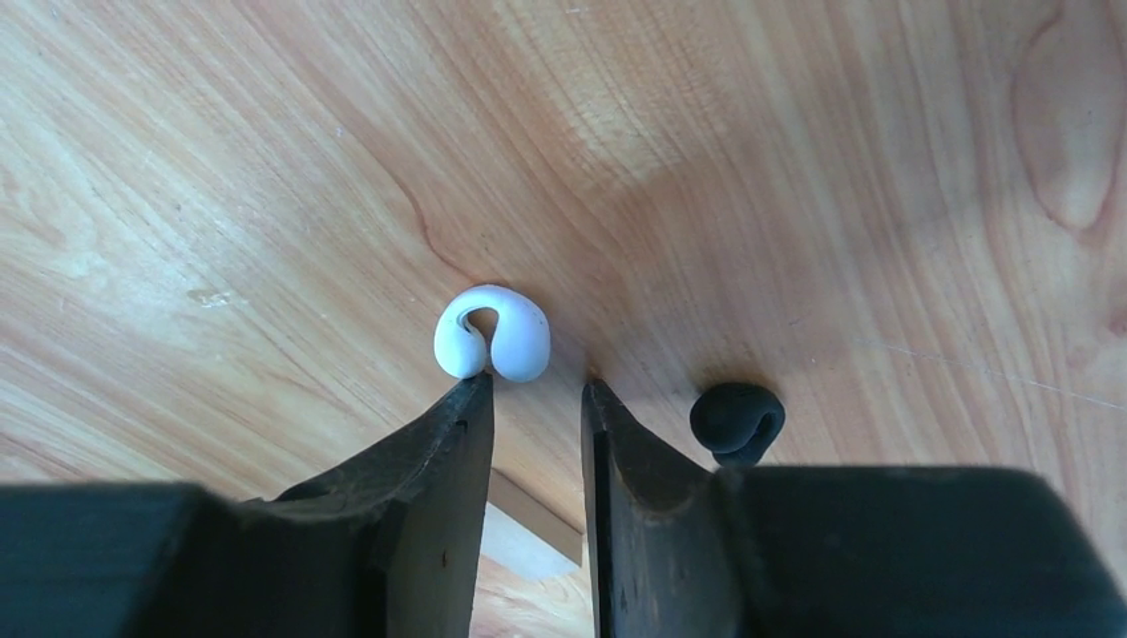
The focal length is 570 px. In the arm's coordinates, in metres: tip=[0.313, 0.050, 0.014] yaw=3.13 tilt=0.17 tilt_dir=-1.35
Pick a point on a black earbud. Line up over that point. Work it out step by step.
Black earbud: pixel (738, 415)
Where the gripper would land: (535, 382)
Error right in the image ≈ 0.050 m
Error up in the image ≈ 0.002 m
Image right, in the arm's axes = (cos(yaw), sin(yaw)) = (cos(3.13), sin(3.13)) = (-1.000, 0.012)
Image up, in the arm's axes = (-sin(yaw), cos(yaw)) = (-0.012, -1.000)
Move = error right * image right + error up * image up = 0.050 * (-1.000, 0.012) + 0.002 * (-0.012, -1.000) = (-0.050, -0.001) m
Goal = tip + move = (0.313, 0.050) + (-0.050, -0.001) = (0.263, 0.049) m
Length of the move = sqrt((-0.050)^2 + (-0.001)^2) = 0.050 m
Lined up before moving (within 0.02 m)? 0.050 >= 0.02, so no
